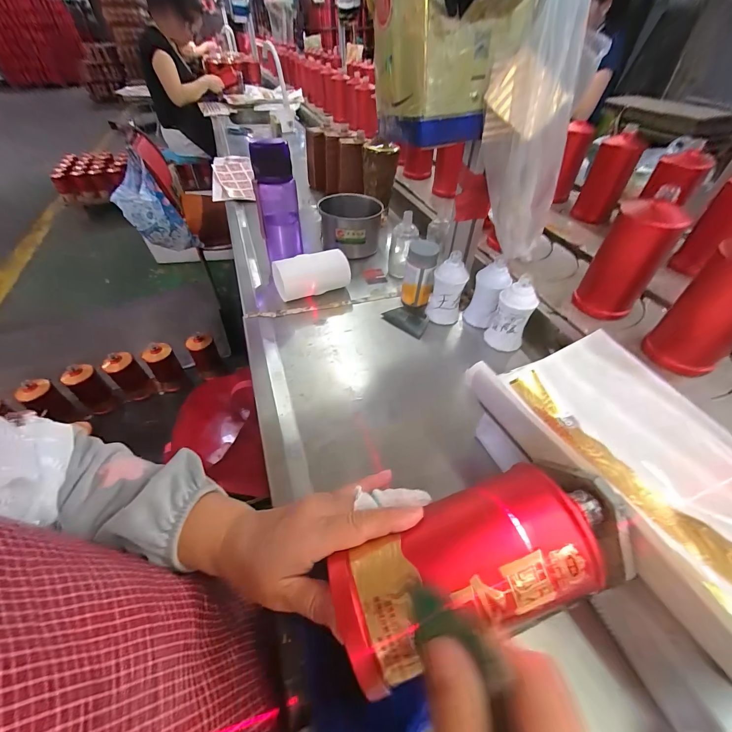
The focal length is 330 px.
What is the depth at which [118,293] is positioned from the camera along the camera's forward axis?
1.983 metres

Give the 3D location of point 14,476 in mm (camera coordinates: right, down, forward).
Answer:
(-224, 70, 212)

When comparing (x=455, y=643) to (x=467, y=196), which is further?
(x=467, y=196)

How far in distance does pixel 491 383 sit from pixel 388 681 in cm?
23.9

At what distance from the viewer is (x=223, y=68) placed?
194.8 centimetres

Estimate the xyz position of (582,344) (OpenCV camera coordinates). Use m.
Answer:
(0.292, -0.029, 0.451)

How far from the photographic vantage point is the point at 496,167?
0.434 m

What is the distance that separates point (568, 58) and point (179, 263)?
2174 mm

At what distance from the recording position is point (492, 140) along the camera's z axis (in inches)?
16.24

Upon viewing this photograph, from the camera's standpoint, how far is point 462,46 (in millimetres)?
349

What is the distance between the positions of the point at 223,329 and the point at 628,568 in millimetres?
1670

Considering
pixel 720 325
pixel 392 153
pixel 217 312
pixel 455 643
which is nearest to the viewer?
pixel 455 643

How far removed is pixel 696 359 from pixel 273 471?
591 millimetres

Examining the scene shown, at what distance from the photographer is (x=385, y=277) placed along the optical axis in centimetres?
69.1

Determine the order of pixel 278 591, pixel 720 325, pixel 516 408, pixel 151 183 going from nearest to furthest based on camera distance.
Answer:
pixel 278 591 < pixel 516 408 < pixel 720 325 < pixel 151 183

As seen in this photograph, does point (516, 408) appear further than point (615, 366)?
No

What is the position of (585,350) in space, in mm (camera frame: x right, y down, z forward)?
(293, -20, 444)

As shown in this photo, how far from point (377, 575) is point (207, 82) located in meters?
2.401

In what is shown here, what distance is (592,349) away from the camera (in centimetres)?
44.6

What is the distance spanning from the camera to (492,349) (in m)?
0.546

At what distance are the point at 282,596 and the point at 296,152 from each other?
196.1 cm

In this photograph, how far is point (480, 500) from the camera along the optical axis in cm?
23.8

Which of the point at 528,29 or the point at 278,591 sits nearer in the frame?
the point at 278,591
